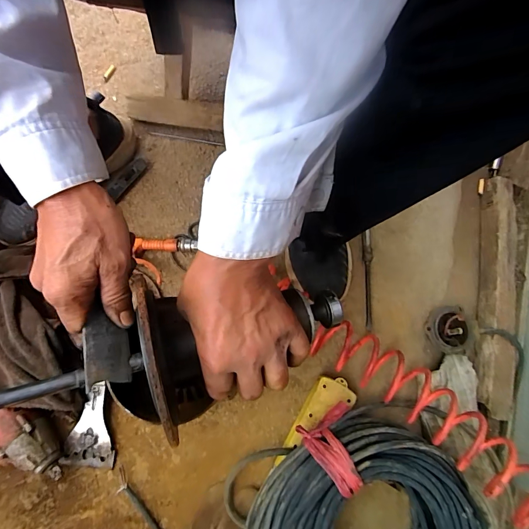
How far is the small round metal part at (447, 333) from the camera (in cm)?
52.5
